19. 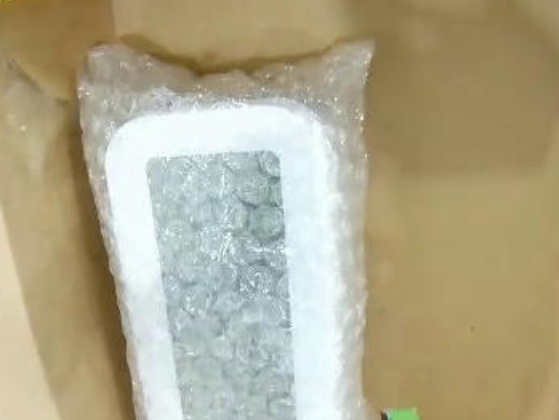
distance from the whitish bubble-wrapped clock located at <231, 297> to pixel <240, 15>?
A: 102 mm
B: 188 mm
A
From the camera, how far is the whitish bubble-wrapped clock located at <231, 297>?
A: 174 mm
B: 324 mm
A
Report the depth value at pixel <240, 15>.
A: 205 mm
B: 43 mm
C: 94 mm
A
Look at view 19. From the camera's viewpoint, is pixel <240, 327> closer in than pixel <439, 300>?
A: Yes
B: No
A
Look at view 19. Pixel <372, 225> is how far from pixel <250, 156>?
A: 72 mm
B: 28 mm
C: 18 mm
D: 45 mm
A
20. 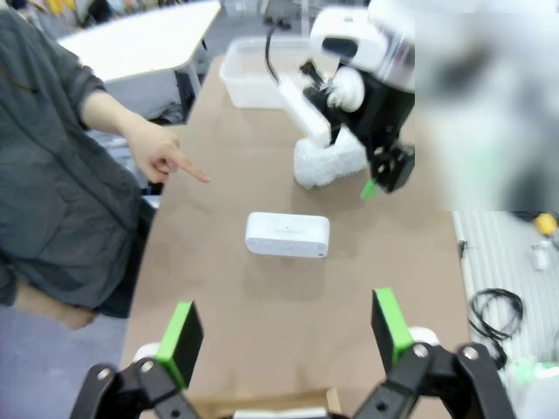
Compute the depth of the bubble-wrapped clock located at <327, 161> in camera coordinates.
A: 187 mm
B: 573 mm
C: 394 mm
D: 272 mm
B
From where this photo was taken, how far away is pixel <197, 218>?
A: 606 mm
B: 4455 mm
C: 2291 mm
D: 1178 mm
A
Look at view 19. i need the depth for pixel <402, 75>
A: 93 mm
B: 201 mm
B
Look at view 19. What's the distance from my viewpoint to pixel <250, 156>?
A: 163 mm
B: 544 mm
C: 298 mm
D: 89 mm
A
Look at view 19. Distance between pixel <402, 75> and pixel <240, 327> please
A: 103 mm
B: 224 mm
A
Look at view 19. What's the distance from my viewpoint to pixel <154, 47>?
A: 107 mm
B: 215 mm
B
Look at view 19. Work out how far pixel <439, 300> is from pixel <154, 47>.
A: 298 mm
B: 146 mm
B
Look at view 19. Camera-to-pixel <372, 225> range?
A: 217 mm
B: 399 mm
A
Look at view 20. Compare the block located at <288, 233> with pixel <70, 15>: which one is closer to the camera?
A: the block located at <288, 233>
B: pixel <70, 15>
A
